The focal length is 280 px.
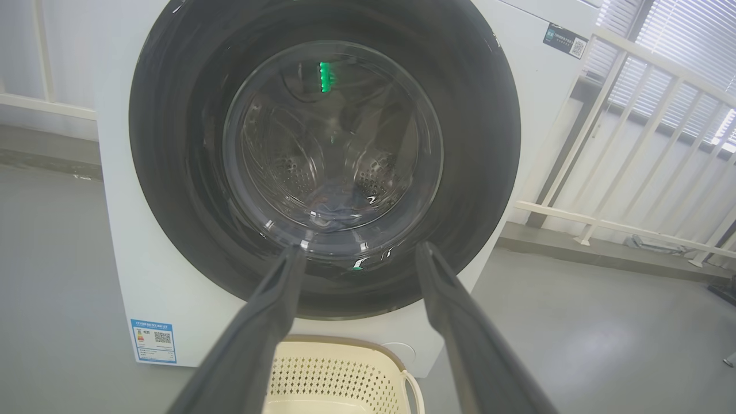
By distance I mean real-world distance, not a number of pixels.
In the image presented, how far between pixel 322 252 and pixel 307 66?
0.264m

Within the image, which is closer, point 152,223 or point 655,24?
point 152,223

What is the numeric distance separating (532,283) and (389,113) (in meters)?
1.064

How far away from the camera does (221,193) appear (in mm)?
371

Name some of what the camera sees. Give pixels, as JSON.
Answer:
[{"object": "window", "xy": [336, 210]}]

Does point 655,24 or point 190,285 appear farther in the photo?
point 655,24

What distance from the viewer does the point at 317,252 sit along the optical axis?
436mm

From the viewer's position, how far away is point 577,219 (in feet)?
4.665

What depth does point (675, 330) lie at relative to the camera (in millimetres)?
1008

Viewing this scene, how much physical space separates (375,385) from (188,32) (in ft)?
1.976

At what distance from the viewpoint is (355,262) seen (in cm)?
42.3

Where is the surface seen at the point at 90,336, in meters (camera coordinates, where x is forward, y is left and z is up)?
(0.515, 0.545, -0.265)

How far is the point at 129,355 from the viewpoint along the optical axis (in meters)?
0.505

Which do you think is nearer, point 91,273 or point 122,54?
point 122,54

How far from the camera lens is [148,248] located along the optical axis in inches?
15.48

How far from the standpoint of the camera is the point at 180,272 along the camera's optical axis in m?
0.416

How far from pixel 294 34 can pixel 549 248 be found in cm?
148.2

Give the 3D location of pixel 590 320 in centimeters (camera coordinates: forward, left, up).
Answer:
(96.5, -79.2, -42.5)
